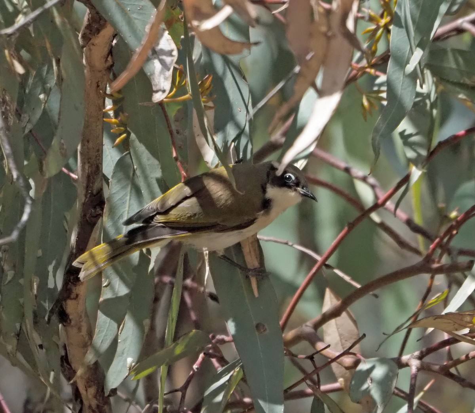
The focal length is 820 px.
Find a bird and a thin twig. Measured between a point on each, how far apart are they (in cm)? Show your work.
Bird: at (206, 212), depth ≈ 47.5 cm
Thin twig: at (337, 244), depth ≈ 46.1 cm
Gap in the image plane ≈ 7.6 cm
Depth gap = 47.5 − 46.1 = 1.4 cm
Total distance = √(gap in the image plane² + depth gap²) = √(7.6² + 1.4²) = 7.7 cm
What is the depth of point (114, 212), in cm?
42.9
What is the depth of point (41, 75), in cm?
39.9
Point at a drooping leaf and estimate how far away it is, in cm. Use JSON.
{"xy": [120, 271], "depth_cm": 43.3}
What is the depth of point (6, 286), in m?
0.413
